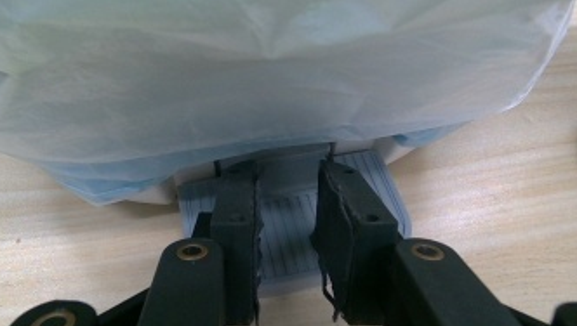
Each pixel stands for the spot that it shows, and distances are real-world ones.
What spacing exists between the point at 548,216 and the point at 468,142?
0.122 feet

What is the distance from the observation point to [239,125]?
0.292ft

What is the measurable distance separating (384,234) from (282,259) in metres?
0.037

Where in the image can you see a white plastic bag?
[237,65]

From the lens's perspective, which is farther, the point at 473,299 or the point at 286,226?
the point at 286,226

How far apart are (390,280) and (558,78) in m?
0.162

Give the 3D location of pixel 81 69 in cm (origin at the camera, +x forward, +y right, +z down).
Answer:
(5.8, -3.3, -1.5)

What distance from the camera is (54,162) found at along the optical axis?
0.274ft

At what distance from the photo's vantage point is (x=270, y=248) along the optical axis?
0.336 feet

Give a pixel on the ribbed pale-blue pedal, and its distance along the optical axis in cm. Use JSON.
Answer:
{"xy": [287, 247], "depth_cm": 10.4}

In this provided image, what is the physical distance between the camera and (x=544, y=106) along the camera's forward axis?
0.171 metres

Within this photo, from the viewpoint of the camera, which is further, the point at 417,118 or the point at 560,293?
the point at 560,293

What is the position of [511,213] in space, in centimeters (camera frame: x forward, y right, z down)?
(13.5, 7.7, 1.8)

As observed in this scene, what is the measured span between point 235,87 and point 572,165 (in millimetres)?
139

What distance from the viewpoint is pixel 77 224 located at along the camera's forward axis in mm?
122

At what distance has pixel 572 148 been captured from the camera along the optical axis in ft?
0.513

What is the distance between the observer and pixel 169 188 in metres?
0.103

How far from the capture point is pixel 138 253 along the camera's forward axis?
11.7 cm

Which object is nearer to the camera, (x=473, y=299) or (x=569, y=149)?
(x=473, y=299)
